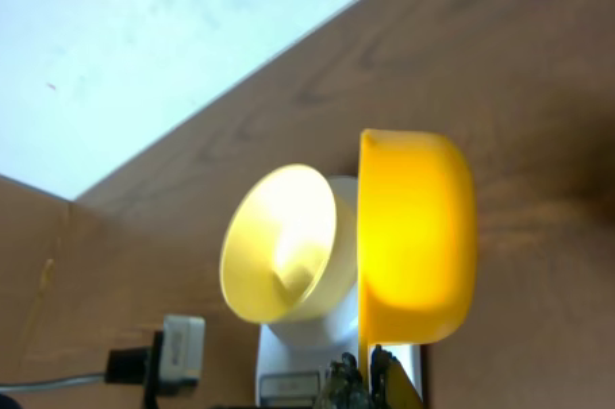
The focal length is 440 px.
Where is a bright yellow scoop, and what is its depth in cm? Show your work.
Location: (416, 195)
Edges: (417, 132), (417, 343)
Apparent size = 343 − 132 = 211 px
Actual size ≈ 5.3 cm
Distance from the camera = focal length × actual size ÷ apparent size = 440 × 5.3 ÷ 211 = 11.1 cm
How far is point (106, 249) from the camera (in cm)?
73.1
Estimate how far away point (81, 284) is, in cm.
74.8
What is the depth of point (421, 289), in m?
0.100
